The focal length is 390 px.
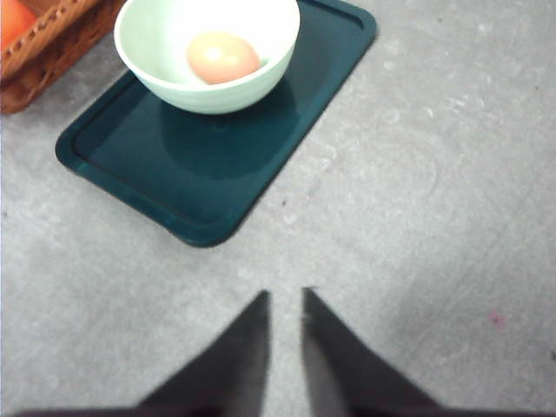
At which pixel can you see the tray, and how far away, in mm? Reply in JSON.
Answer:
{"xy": [217, 166], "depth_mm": 298}

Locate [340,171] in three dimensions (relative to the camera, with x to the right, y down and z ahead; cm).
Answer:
(4.2, -2.7, 29.9)

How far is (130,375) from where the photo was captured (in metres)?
0.24

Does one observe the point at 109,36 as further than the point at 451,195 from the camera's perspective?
Yes

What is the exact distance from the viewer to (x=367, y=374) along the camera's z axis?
76 millimetres

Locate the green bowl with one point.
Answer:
(166, 75)

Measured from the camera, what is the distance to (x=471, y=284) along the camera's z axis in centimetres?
26.0

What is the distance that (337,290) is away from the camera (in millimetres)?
260

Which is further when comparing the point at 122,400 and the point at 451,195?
the point at 451,195

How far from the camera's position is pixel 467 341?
0.24 m

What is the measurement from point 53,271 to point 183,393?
24.2 centimetres

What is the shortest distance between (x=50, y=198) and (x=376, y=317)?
24.8 cm

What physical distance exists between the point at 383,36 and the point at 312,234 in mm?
206

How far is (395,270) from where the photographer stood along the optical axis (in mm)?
265

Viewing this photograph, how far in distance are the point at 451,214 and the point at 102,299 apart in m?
0.25

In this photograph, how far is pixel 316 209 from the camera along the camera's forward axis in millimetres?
286

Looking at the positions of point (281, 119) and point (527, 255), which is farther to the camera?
point (281, 119)

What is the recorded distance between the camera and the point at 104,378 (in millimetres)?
238

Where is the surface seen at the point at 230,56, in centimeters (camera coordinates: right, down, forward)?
(-4.0, -11.1, 29.0)
